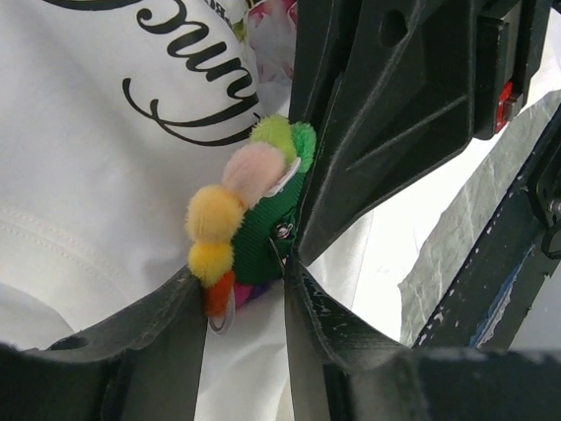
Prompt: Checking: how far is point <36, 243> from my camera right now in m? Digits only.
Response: 0.155

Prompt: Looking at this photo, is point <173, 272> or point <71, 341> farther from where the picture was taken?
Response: point <173, 272>

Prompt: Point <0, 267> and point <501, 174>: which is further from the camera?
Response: point <501, 174>

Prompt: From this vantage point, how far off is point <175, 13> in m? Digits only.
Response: 0.153

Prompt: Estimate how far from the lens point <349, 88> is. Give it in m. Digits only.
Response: 0.129

